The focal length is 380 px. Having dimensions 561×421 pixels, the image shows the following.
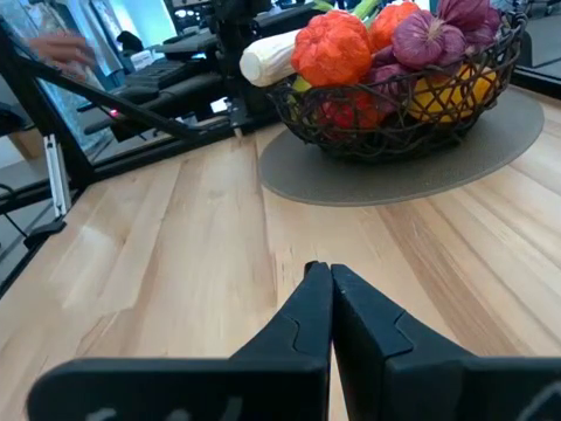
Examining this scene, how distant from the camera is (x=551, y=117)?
1.393ft

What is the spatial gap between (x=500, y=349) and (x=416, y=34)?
0.269 m

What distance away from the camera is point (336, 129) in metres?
0.417

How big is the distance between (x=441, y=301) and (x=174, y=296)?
23.7 centimetres

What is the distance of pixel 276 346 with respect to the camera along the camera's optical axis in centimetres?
6.1

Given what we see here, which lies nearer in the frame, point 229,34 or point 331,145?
point 331,145

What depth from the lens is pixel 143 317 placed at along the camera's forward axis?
35.0cm

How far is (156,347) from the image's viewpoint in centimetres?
31.3

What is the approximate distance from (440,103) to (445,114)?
17 mm

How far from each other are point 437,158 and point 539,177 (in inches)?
4.16

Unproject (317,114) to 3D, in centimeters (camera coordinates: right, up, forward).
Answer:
(4.1, 10.5, 41.2)

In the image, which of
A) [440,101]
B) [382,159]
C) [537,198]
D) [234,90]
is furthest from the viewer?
[234,90]

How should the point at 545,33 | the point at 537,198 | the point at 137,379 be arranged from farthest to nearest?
the point at 545,33 > the point at 537,198 > the point at 137,379

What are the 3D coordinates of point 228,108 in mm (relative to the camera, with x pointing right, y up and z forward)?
(-100, 199, 745)

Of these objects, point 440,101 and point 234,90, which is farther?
point 234,90

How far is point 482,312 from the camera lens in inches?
9.63

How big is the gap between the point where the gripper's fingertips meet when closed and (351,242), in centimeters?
24.5

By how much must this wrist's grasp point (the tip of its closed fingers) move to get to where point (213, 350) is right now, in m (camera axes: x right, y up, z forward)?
(-0.066, -0.088, 0.183)

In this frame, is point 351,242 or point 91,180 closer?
point 351,242

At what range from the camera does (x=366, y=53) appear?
0.359 m

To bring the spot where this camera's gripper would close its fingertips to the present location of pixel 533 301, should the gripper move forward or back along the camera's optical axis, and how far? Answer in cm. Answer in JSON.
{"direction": "forward", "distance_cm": 13.1}

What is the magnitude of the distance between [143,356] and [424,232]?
0.260 metres

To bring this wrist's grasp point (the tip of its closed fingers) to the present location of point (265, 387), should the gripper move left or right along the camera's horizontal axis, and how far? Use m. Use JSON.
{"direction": "left", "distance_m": 0.017}

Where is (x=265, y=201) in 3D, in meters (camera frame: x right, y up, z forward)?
(-0.017, 0.011, 0.465)

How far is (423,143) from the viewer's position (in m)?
0.416

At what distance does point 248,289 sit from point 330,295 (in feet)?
0.865

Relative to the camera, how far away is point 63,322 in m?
0.383
